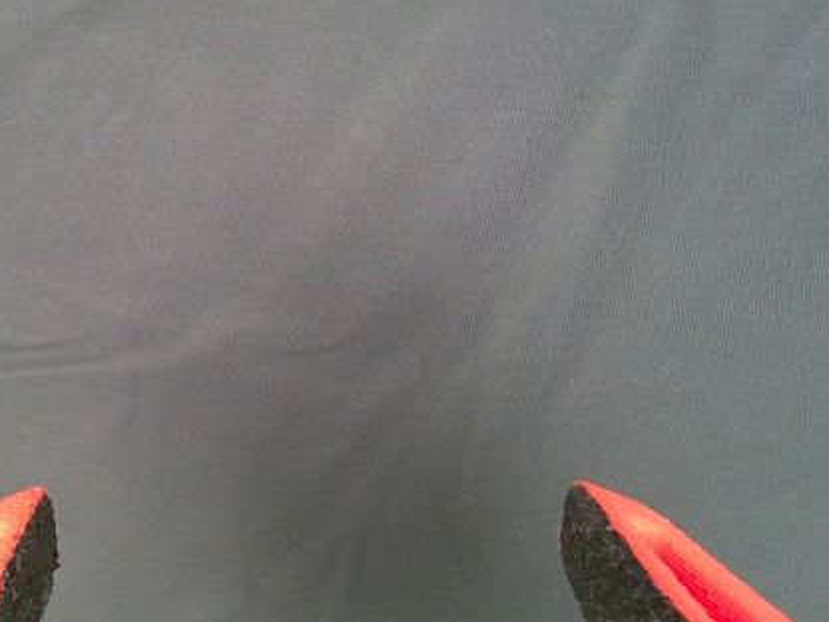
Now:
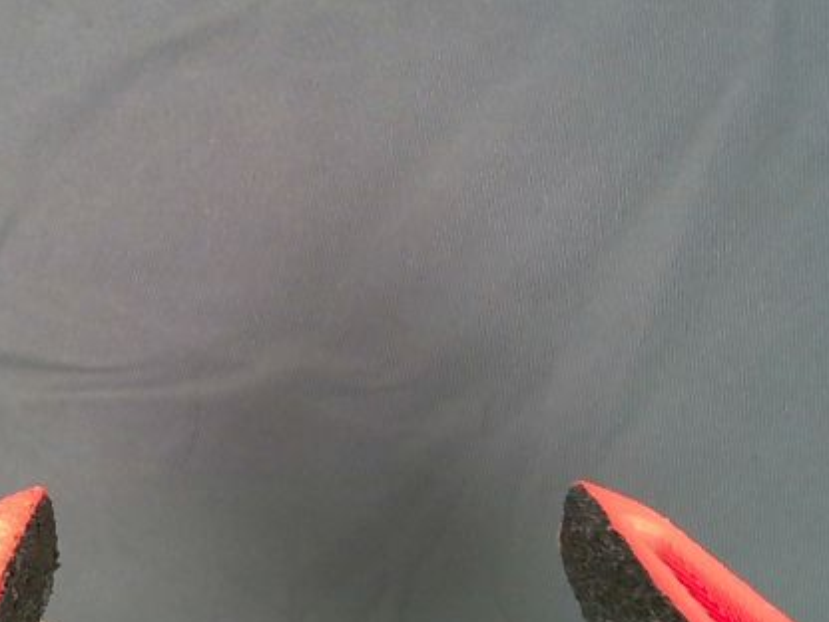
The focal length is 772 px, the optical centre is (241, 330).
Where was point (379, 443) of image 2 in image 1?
[322, 404]
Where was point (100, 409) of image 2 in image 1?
[38, 387]
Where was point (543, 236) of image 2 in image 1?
[470, 183]
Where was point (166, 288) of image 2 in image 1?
[94, 259]
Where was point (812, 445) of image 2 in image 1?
[756, 380]
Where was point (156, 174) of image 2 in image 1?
[75, 144]
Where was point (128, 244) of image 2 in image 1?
[52, 217]
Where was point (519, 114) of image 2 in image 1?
[436, 61]
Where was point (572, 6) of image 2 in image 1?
out of view
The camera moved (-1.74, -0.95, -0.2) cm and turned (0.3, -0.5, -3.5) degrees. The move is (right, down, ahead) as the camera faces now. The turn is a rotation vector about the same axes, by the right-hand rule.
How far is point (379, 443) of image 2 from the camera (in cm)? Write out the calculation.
Same point in image 1: (322, 404)
Lens distortion: small
Corrected for the turn = (322, 404) rotated by (-0.3, 0.5, 3.5) degrees = (324, 413)
Parallax in x = 324 - 379 = -55 px
Pixels from centre = 324 - 241 = 83 px
Depth = (focal length · move right - pixels from centre · move ahead) / parallax = (772 · (-1.74) - 83 · (-0.2)) / (-55) = (-1343.28 - (-16.6)) / (-55) = -1326.68 / (-55) = 24.1 cm
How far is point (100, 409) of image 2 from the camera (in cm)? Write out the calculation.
Same point in image 1: (38, 387)
Lens distortion: small
Corrected for the turn = (38, 387) rotated by (-0.3, 0.5, 3.5) degrees = (42, 379)
Parallax in x = 42 - 100 = -58 px
Pixels from centre = 42 - 241 = -199 px
Depth = (focal length · move right - pixels from centre · move ahead) / parallax = (772 · (-1.74) - (-199) · (-0.2)) / (-58) = (-1343.28 - 39.8) / (-58) = -1383.08 / (-58) = 23.8 cm
